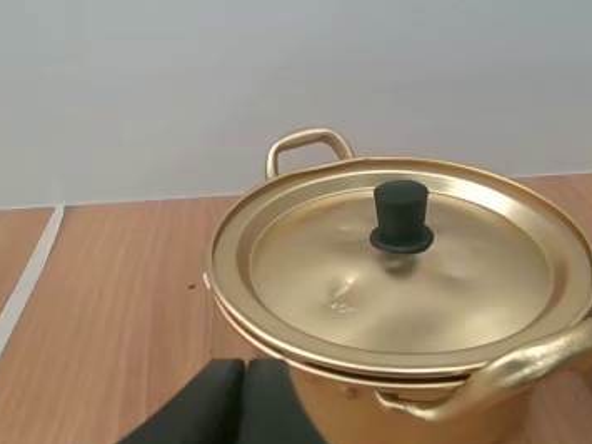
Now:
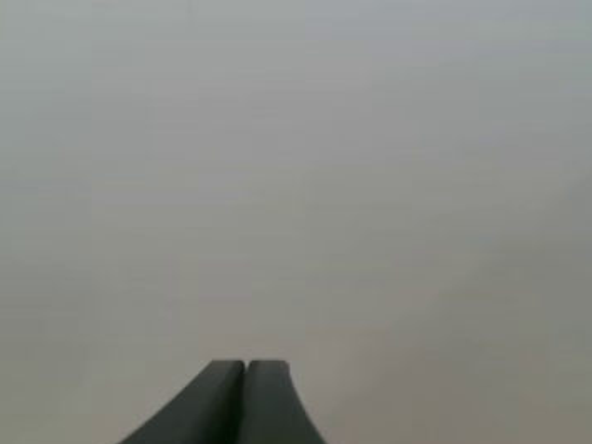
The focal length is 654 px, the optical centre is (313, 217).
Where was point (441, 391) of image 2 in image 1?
[491, 11]
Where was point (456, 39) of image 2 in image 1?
out of view
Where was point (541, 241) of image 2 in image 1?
out of view
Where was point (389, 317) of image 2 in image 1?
out of view
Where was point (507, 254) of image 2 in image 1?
out of view
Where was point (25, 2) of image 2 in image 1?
out of view
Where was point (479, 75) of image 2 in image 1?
out of view
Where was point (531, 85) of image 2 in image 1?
out of view
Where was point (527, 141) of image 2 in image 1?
out of view
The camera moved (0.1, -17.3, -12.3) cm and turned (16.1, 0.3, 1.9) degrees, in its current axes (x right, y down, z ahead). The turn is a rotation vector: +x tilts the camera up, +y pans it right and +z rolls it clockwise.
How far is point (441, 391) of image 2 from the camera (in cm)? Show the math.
Same point in image 1: (491, 11)
Lens distortion: small
With the camera's turn undone = (491, 11) rotated by (-16.1, -0.3, -1.9) degrees = (475, 196)
Shift in y = 196 - 391 = -195 px
Pixels from centre = 196 - 217 = -21 px
Depth = (focal length * move down - pixels from centre * move ahead) / shift = (654 * (-17.3) - (-21) * (-12.3)) / (-195) = (-11314.2 - 258.3) / (-195) = -11572.5 / (-195) = 59.3 cm
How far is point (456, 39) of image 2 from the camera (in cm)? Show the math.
Same point in image 1: out of view, so can't triangulate
Depth by eye ~ 51.0 cm
